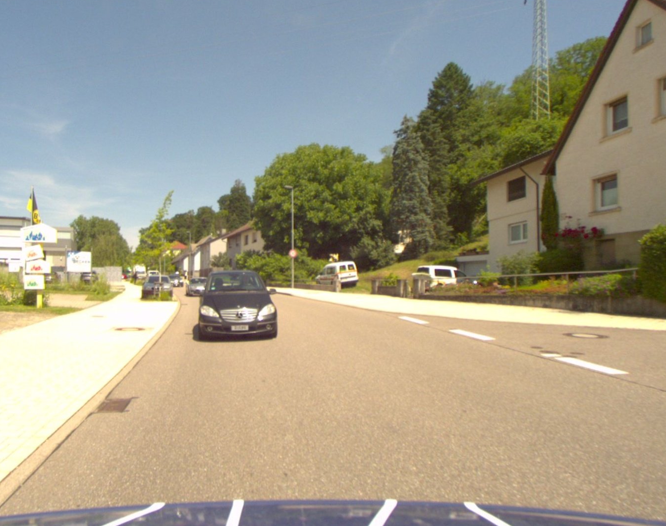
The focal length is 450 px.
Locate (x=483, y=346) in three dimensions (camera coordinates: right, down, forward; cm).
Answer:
(285, 171, 990)

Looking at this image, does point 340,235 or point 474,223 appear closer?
point 340,235

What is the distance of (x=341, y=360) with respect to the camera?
8.24 meters

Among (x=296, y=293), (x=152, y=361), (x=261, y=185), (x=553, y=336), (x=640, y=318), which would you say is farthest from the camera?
(x=261, y=185)

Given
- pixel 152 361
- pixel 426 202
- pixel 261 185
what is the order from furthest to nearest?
1. pixel 261 185
2. pixel 426 202
3. pixel 152 361

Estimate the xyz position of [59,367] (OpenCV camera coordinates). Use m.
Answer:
(-4.56, 1.74, 6.67)

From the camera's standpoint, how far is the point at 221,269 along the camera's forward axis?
60.2 meters

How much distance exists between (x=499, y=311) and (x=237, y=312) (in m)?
9.73

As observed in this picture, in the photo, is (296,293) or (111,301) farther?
(296,293)

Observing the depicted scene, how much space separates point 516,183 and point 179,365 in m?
26.5

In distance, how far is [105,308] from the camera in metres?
17.6

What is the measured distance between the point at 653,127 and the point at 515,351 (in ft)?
42.2

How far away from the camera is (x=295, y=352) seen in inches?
352

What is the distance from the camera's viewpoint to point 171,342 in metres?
10.1

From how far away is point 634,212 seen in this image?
1871cm

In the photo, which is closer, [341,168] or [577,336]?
[577,336]

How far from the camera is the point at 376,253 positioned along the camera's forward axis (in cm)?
4118

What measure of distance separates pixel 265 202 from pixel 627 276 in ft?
104

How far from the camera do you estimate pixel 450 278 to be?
100 ft

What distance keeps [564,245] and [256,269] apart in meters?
27.0

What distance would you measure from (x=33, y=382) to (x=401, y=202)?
37.2m

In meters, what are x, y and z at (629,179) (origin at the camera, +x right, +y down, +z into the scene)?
(10.16, -2.95, 18.92)

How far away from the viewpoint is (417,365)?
7.96 m
